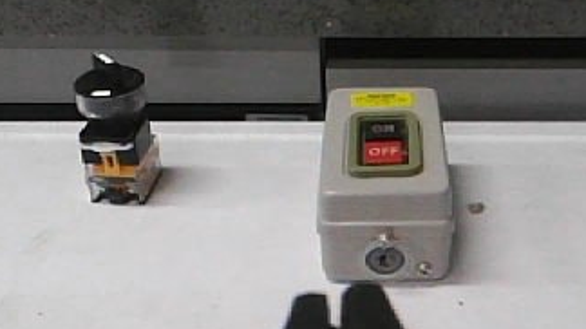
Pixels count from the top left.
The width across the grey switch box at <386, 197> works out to 6 cm.
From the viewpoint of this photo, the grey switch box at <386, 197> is 37 cm away.
